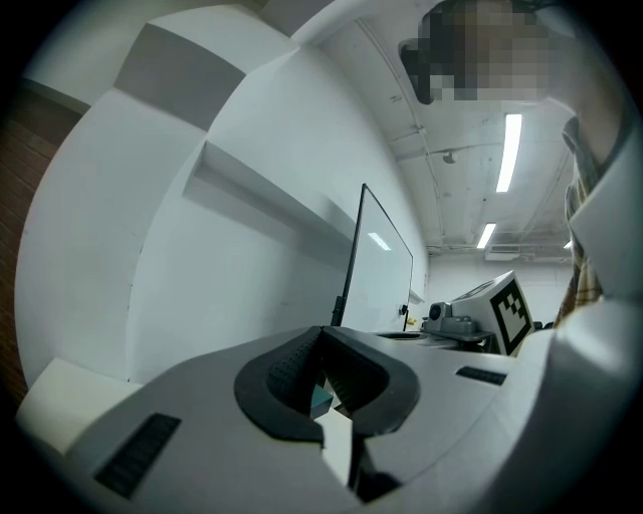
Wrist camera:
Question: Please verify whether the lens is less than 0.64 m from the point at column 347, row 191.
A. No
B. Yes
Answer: A

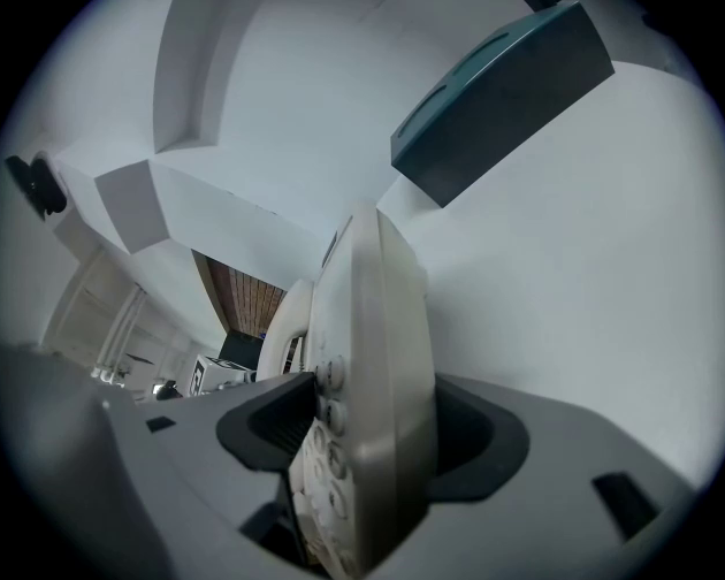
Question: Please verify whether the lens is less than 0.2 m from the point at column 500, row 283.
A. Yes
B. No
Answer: A

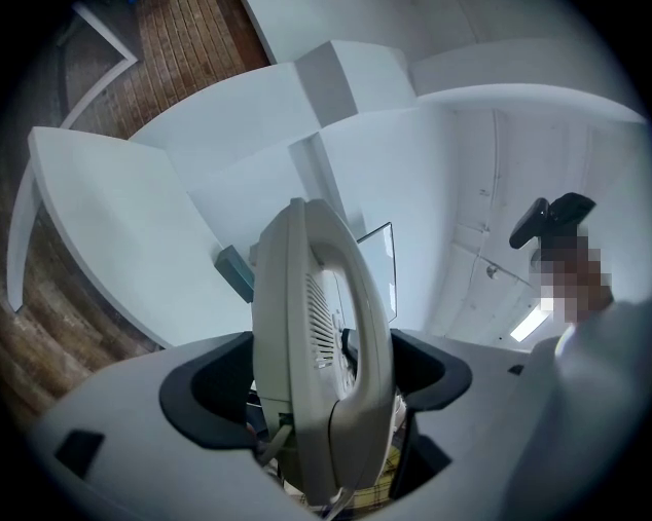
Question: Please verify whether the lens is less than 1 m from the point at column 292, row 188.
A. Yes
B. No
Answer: A

